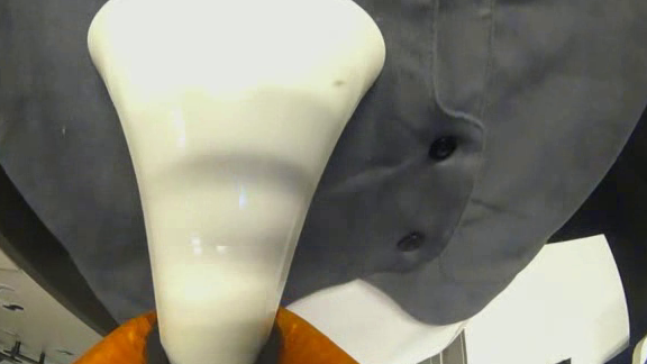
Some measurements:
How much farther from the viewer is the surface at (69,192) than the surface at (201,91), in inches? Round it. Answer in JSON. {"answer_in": 2}
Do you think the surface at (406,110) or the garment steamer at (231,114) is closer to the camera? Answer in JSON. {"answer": "garment steamer at (231,114)"}
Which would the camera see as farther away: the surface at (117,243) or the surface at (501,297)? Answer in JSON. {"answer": "surface at (501,297)"}
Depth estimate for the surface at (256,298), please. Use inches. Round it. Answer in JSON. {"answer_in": 4}
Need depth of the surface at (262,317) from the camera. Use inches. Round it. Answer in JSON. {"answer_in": 4}
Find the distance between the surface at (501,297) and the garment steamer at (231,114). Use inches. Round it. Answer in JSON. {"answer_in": 24}
